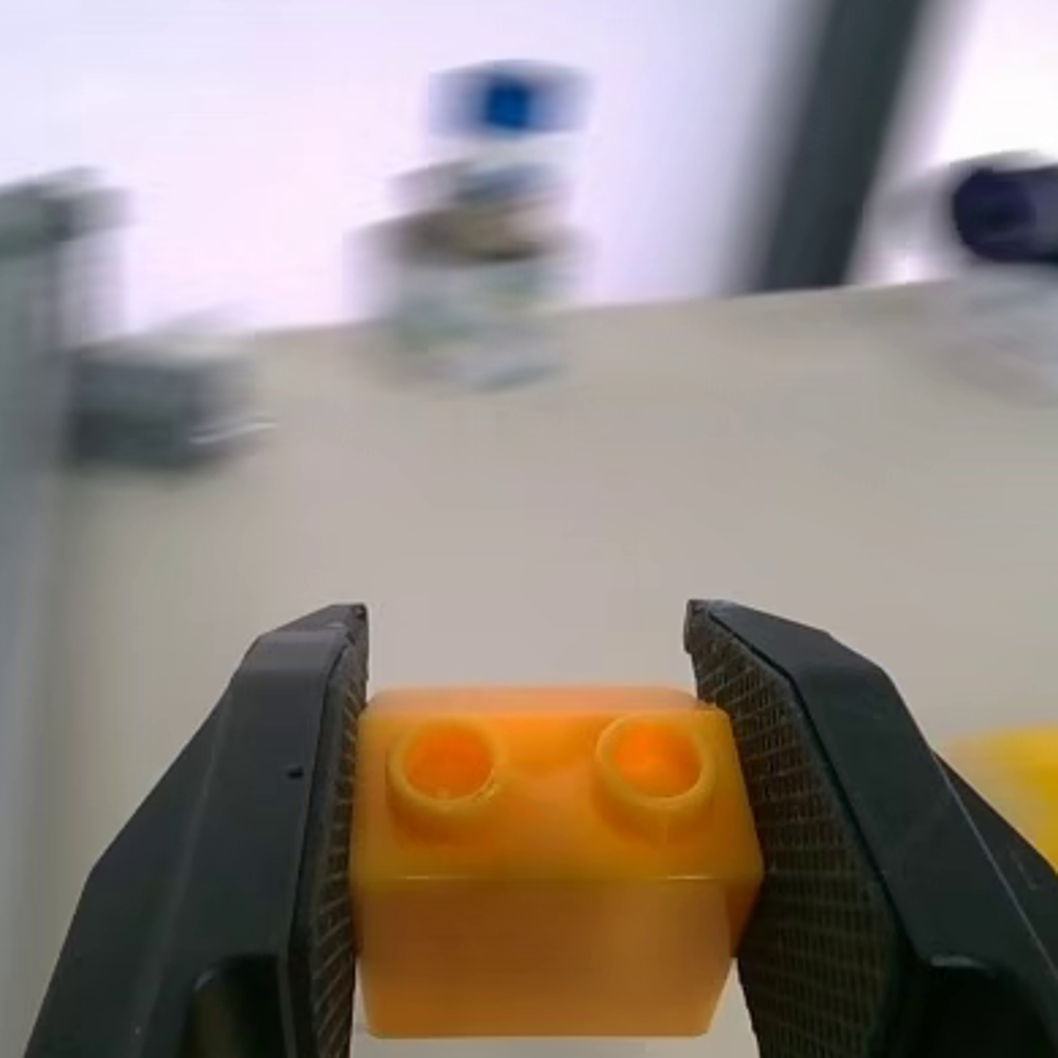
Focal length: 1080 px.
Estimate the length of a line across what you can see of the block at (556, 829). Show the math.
Physical span ≈ 2.9 cm
Opposite edges: (555, 687), (559, 1034)
Span in the image = sqrt((559 - 555)^2 + (1034 - 687)^2) = 347 px
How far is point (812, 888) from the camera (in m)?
0.071
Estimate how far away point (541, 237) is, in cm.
52.6
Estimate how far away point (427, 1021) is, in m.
0.088
